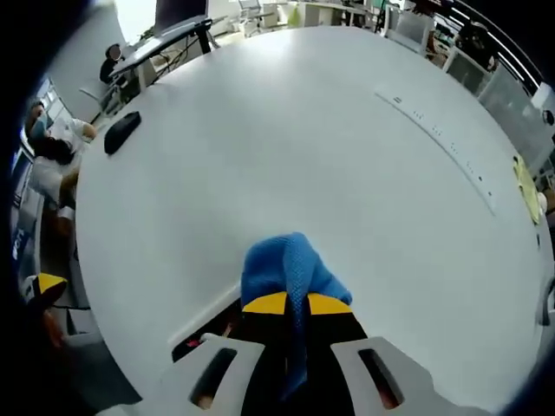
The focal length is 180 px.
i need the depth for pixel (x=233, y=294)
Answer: It's 13.5cm away.
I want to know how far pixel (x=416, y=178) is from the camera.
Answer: Approximately 17.4cm.
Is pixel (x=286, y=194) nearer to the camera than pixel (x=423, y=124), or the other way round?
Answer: That's pixel (x=286, y=194).
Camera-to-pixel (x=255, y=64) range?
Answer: 27.4cm from the camera.
